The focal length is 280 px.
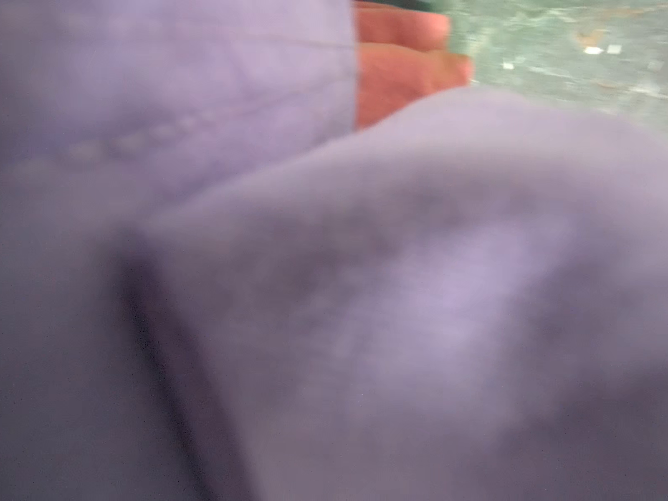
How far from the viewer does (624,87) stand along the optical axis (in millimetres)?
196

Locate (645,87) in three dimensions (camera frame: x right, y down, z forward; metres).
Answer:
(0.226, -0.111, 0.196)

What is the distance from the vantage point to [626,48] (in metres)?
0.19

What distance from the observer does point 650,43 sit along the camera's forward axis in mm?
187

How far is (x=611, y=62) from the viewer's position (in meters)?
0.19

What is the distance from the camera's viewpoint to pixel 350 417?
0.196 feet

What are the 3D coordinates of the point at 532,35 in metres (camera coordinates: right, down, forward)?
(0.136, -0.138, 0.185)

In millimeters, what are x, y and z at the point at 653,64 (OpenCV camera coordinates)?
(227, -123, 191)

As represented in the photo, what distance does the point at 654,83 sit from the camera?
195mm

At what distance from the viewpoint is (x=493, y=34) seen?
0.605ft

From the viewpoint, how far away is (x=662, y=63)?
0.626 feet

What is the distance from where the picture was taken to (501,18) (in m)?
0.18
